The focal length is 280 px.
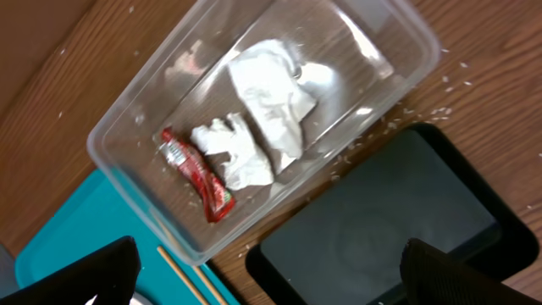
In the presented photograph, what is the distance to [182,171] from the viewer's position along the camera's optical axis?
372 mm

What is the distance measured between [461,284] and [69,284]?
0.094 meters

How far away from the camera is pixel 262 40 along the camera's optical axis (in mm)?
337

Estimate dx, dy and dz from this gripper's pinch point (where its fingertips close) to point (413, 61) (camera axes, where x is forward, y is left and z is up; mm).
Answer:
(156, -133, 117)

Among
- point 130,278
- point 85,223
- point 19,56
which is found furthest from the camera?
point 85,223

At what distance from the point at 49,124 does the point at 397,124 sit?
0.505 m

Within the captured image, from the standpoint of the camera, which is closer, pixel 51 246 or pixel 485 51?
pixel 485 51

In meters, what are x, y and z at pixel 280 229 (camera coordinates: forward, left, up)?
(0.363, -0.016, -0.103)

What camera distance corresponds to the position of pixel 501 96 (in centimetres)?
29.3

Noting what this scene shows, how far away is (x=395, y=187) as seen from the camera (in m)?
0.324

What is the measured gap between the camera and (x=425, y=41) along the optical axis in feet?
0.700

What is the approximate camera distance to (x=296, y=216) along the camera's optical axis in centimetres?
35.6

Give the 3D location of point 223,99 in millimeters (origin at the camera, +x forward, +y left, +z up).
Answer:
(357, 59, 67)

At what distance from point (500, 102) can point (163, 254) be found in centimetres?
47.0

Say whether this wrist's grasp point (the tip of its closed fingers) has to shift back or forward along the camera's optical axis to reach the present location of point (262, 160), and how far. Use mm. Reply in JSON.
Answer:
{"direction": "forward", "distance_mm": 236}

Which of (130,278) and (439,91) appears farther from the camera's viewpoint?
(439,91)

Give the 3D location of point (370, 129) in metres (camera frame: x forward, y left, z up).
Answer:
(0.326, -0.121, 0.026)

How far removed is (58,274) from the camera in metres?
0.066

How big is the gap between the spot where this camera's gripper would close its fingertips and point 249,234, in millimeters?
296

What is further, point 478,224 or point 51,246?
point 51,246

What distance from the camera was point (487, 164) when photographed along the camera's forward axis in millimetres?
305

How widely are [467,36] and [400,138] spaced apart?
0.414 feet

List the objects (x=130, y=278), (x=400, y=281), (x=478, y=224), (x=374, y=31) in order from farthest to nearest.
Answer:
(x=400, y=281) > (x=478, y=224) > (x=374, y=31) > (x=130, y=278)

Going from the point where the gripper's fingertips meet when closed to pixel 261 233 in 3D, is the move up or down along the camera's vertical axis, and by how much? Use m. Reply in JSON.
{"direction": "down", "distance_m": 0.077}

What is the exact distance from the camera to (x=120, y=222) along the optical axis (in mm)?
418

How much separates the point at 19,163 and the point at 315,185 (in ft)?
1.582

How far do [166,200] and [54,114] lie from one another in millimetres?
225
